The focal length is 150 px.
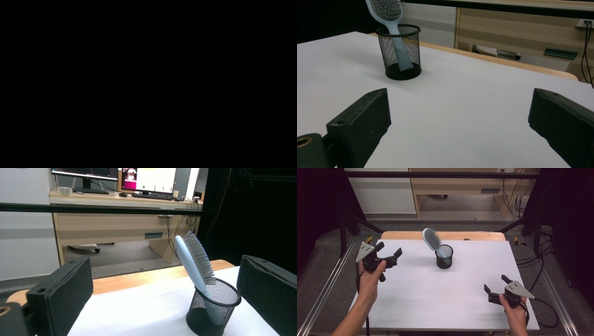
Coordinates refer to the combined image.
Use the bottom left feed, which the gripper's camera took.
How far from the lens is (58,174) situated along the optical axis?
1365 millimetres

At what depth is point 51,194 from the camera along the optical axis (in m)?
1.093

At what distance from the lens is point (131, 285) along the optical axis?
47.1 centimetres

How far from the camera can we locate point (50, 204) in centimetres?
110.0

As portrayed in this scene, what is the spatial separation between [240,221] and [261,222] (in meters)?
0.194

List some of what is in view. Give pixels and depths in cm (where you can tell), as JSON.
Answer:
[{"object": "black mesh cup", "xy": [211, 307]}, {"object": "wooden desk", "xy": [116, 221], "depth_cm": 139.3}, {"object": "light blue hairbrush", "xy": [192, 260], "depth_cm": 24.1}]

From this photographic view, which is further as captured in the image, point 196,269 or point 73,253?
point 73,253

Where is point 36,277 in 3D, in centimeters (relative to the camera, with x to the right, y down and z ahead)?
(-94.9, 21.6, 127.8)

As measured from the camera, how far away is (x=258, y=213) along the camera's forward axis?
126.9 centimetres

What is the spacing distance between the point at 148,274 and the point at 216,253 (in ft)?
4.134

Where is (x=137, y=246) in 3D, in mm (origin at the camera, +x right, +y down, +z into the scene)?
(-165, -90, 2270)

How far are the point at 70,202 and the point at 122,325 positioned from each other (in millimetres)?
1097

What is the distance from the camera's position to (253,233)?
1321 millimetres

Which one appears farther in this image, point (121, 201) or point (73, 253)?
point (73, 253)

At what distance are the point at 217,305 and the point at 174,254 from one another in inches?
63.50

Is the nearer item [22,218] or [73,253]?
[22,218]

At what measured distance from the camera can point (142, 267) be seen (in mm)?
1750

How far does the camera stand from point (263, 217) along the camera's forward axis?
123.2 cm
